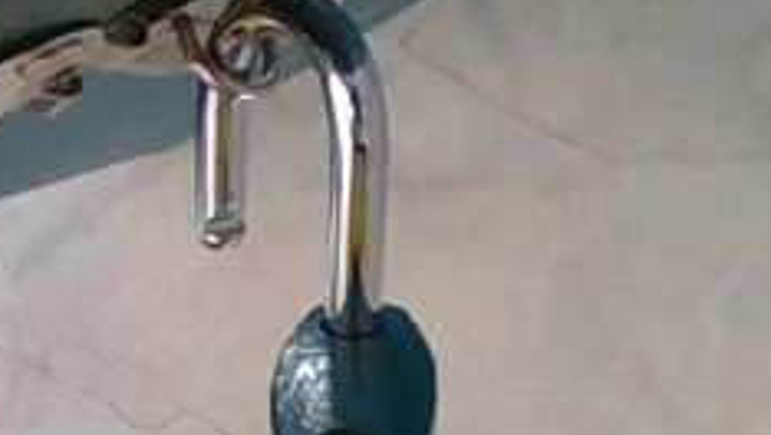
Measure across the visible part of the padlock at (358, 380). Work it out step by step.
Actual size: about 1.1 cm
Endpoints: (273, 397), (434, 366)
Size in pixels = sqrt((434 - 273)^2 + (397 - 366)^2) = 164 px
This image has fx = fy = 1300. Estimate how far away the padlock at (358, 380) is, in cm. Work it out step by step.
Distance from the camera = focal length * actual size / size in pixels = 1300 * 1.1 / 164 = 8.7 cm
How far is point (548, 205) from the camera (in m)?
0.14
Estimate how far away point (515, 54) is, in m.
0.14
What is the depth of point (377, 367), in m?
0.09
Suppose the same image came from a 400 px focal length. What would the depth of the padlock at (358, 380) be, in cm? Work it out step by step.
Distance from the camera = focal length * actual size / size in pixels = 400 * 1.1 / 164 = 2.7 cm
